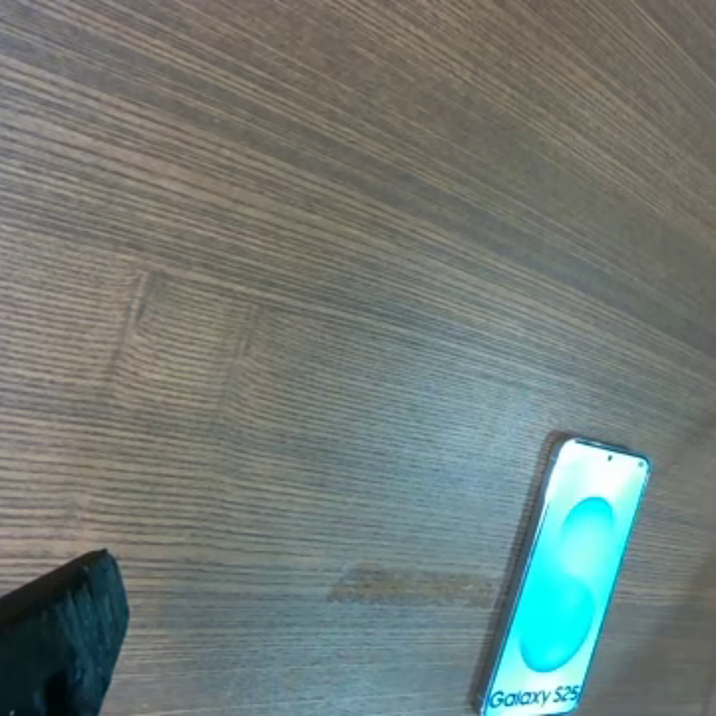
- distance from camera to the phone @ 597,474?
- 32.4 centimetres.
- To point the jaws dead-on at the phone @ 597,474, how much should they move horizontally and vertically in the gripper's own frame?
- Right by 7.6 centimetres, down by 12.2 centimetres.
